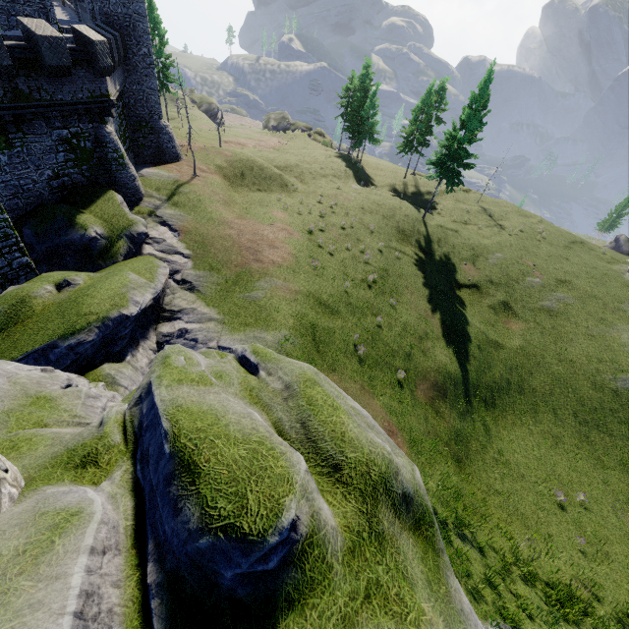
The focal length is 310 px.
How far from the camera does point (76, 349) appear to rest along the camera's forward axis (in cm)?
1301

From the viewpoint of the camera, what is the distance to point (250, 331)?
16859mm

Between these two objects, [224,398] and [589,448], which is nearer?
[224,398]

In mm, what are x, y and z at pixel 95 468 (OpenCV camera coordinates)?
(-3387, 2382, 4871)

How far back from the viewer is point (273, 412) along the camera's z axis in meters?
4.93

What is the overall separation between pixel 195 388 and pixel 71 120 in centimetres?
2429

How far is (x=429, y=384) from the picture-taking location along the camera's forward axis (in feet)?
73.0

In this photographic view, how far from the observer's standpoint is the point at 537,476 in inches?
801

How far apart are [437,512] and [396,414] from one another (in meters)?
5.24

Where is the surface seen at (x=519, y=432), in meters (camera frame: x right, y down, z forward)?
(14.95, 8.64, 22.94)

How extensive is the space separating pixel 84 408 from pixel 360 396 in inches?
520

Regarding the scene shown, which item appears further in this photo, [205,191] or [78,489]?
[205,191]

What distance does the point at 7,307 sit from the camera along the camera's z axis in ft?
44.2

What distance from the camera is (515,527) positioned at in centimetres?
1758

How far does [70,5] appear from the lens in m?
50.3

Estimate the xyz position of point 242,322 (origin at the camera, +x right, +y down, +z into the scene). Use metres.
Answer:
(-4.04, 0.47, 17.58)

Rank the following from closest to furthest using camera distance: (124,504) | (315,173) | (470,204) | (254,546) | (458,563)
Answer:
(254,546) → (124,504) → (458,563) → (315,173) → (470,204)

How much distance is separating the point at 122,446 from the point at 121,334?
36.9 ft

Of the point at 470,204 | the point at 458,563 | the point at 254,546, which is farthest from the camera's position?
the point at 470,204

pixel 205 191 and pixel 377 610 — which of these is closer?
pixel 377 610

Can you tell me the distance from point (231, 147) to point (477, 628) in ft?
173

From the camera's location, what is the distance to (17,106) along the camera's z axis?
17.2 metres

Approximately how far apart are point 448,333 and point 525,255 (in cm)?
1947
